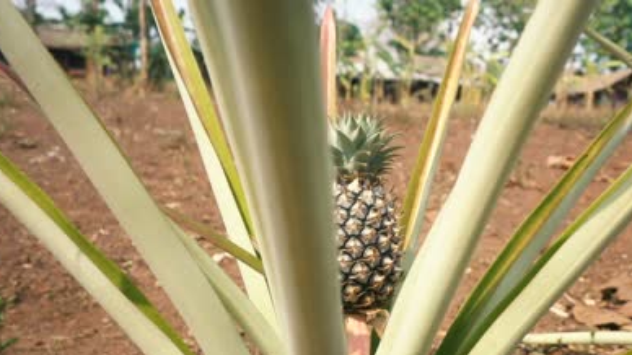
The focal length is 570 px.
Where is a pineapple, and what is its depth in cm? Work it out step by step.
Location: (365, 214)
Opposite edges: (359, 116), (370, 310)
Apparent size = √((370 − 359)² + (310 − 116)²) = 194 px
Real size ≈ 22.0 cm
Depth = focal length × real size ÷ apparent size = 570 × 22.0 ÷ 194 = 64.6 cm
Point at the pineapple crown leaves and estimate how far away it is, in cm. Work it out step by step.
Location: (362, 147)
Opposite edges: (336, 119), (385, 173)
Apparent size = √((385 − 336)² + (173 − 119)²) = 73 px
Real size ≈ 8.7 cm
Depth = focal length × real size ÷ apparent size = 570 × 8.7 ÷ 73 = 67.9 cm
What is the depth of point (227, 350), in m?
0.37
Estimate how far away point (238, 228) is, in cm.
53.3
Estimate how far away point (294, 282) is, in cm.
28.0
